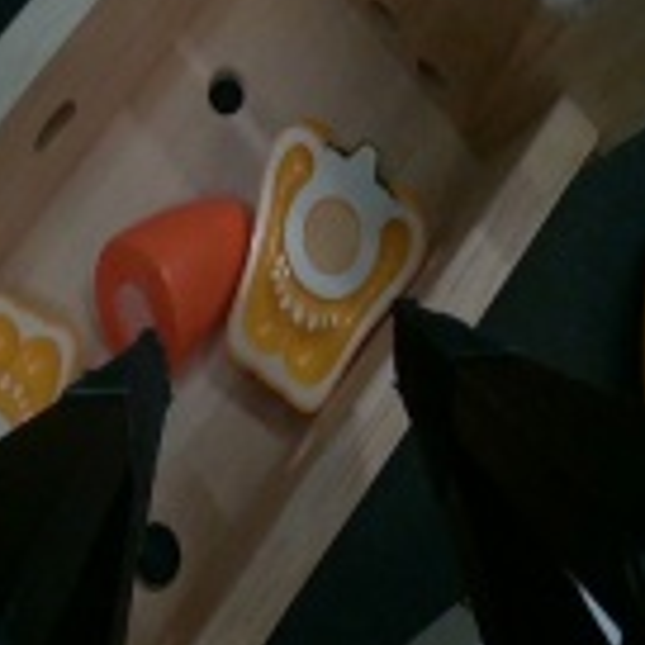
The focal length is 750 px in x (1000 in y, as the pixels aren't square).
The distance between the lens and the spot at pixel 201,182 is 24.5 centimetres.
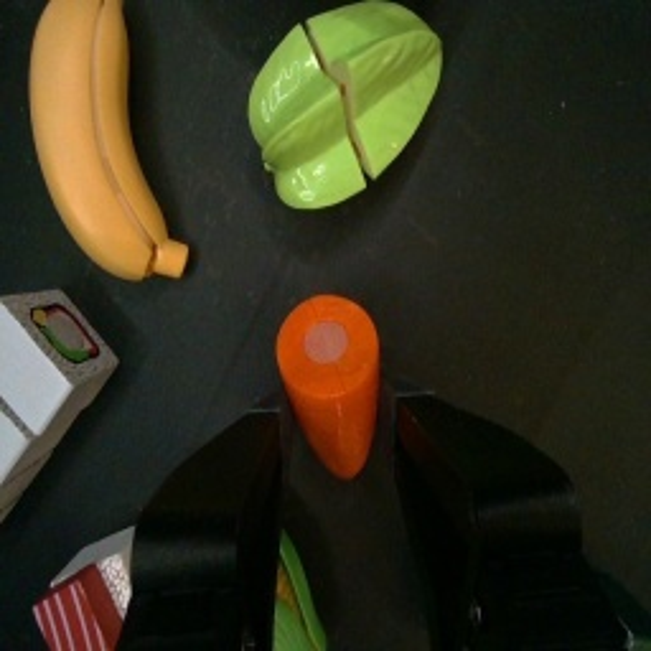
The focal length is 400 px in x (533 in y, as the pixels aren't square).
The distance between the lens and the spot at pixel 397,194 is 16.6 centimetres.
